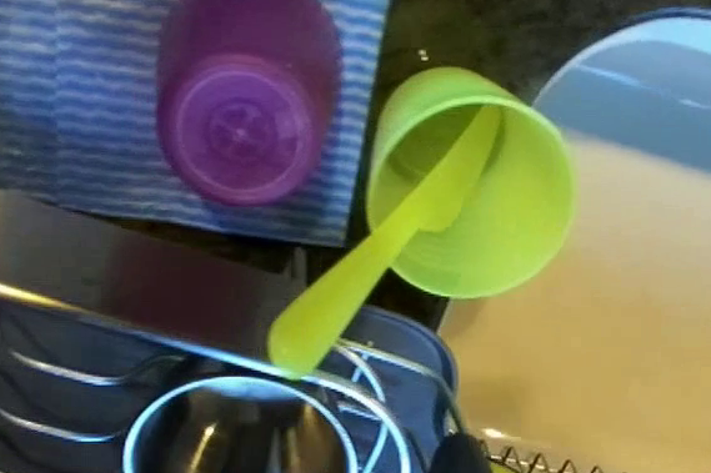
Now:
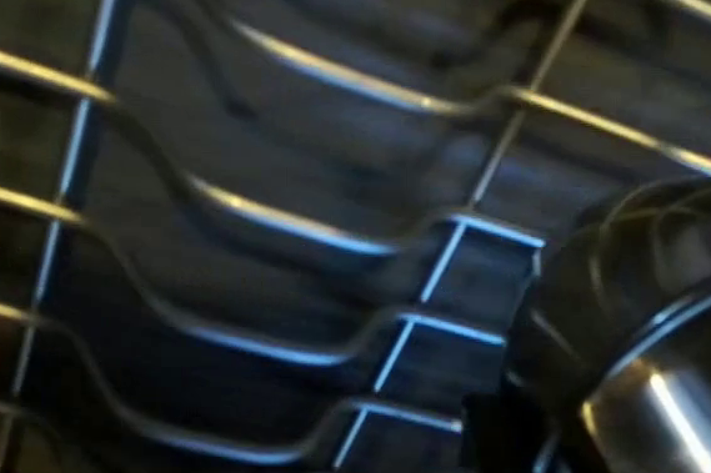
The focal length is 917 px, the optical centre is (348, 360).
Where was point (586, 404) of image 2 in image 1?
moved
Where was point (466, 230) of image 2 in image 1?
out of view
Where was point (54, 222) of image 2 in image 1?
out of view
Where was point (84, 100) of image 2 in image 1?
out of view
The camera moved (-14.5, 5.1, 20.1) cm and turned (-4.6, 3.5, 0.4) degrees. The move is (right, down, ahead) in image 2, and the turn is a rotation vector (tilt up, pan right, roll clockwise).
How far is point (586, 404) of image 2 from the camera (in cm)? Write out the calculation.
In image 1: it moved, so can't triangulate
Depth by eye ≈ 14.9 cm
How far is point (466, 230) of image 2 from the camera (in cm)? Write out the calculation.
In image 1: out of view, so can't triangulate
Depth by eye ≈ 24.0 cm
